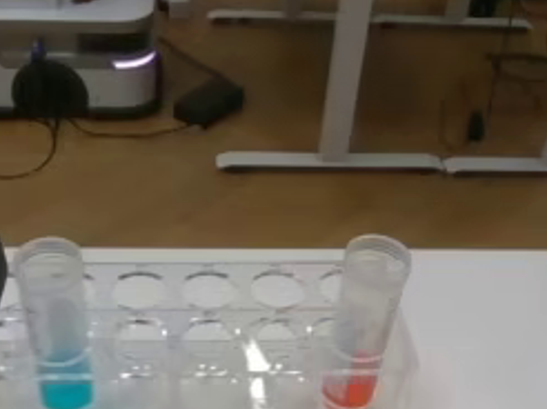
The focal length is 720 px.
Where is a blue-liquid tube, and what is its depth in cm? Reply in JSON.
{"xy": [58, 332], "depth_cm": 33.2}
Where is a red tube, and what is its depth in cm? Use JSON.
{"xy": [365, 327], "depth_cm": 33.8}
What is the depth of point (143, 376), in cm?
40.7
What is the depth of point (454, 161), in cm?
189.5
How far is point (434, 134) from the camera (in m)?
2.046
